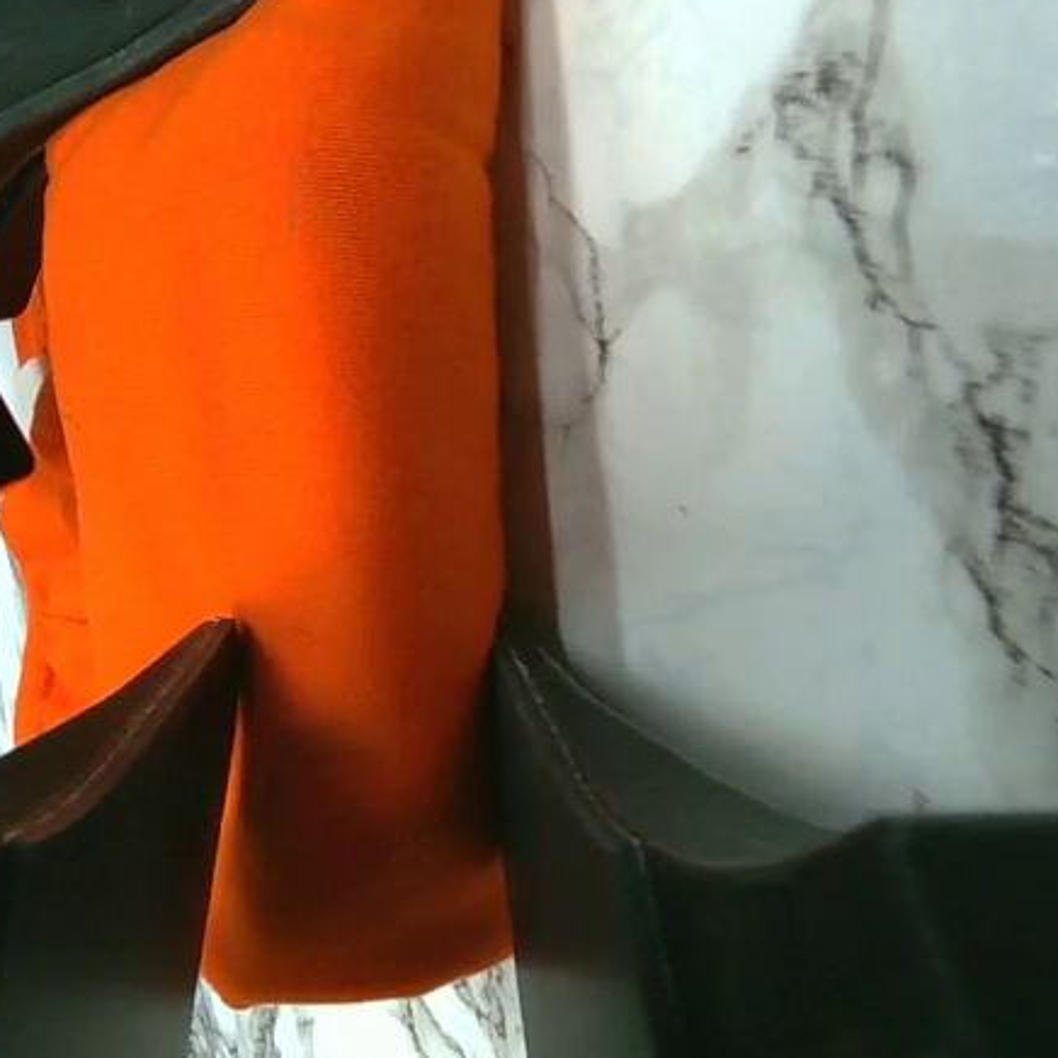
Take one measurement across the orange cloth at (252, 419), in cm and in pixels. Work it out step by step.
Physical size ~ 14.4 cm
Endpoints: (250, 11), (257, 1001)
Size in the image = sqrt((257 - 250)**2 + (1001 - 11)**2) = 990 px
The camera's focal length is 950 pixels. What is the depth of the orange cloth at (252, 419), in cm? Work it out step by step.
Distance from the camera = focal length * physical size / size in the image = 950 * 14.4 / 990 = 13.8 cm
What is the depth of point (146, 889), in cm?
9.7
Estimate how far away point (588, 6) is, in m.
0.120
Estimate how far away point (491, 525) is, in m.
0.136
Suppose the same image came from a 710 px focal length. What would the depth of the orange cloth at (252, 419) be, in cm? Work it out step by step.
Distance from the camera = focal length * physical size / size in the image = 710 * 14.4 / 990 = 10.3 cm
